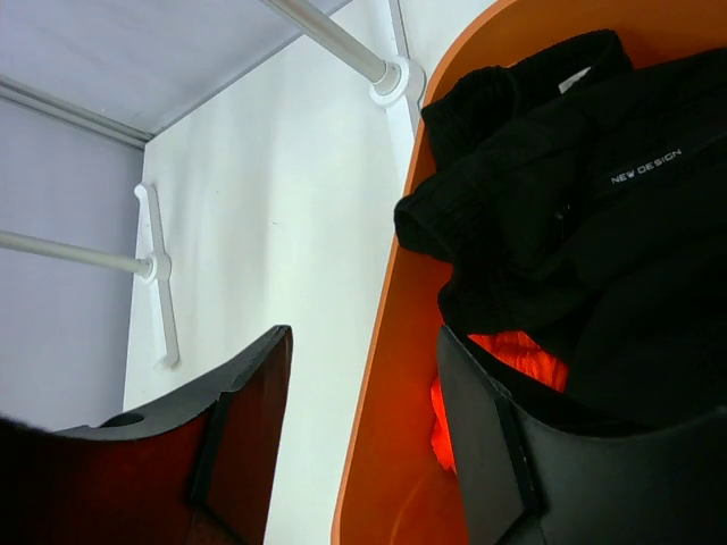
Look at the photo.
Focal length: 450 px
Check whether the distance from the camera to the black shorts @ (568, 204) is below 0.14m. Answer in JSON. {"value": false}
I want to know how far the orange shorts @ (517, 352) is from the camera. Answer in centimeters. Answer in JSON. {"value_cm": 25.1}
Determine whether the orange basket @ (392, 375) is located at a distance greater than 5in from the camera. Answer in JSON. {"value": true}
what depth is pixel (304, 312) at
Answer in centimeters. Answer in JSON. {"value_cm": 54.1}
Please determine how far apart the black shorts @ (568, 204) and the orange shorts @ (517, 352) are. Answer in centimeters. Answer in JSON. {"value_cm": 8.5}
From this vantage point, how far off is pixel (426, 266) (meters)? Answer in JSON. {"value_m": 0.279}
